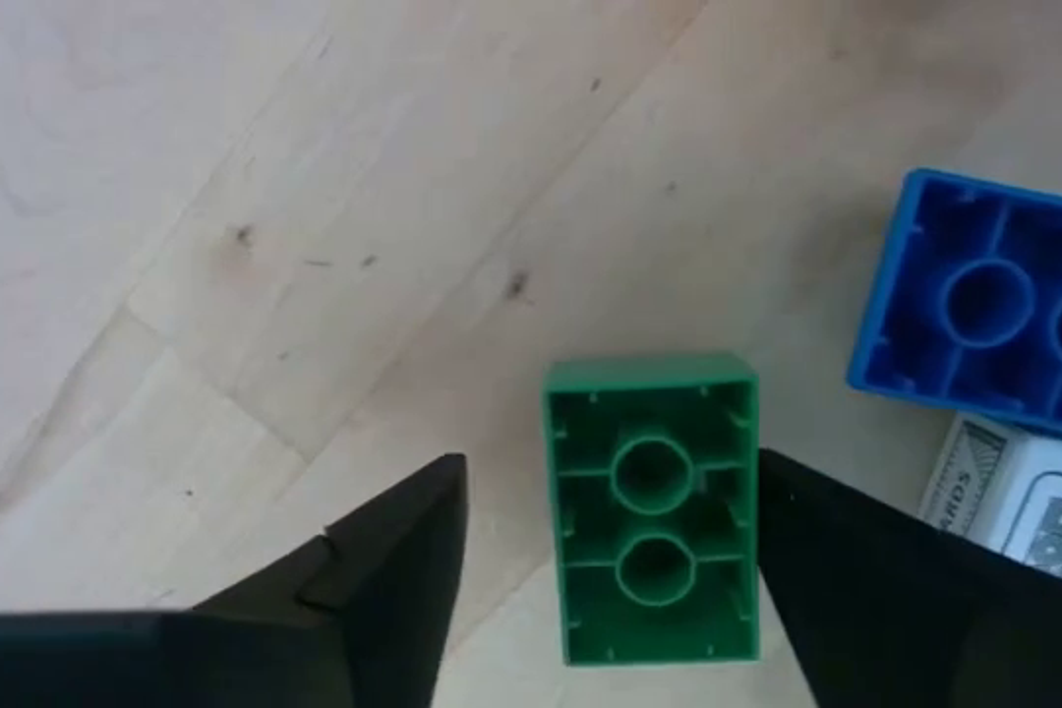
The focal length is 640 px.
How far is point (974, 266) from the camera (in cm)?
8.9
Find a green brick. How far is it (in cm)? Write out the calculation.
Location: (649, 419)
Endpoints: (554, 510), (754, 508)
Size in the image = √((754 − 554)² + (510 − 508)²) = 200 px
True size ≈ 3.0 cm
Distance = focal length × true size ÷ size in the image = 640 × 3.0 ÷ 200 = 9.6 cm
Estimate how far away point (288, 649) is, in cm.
4.9
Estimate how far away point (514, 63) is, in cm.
10.6
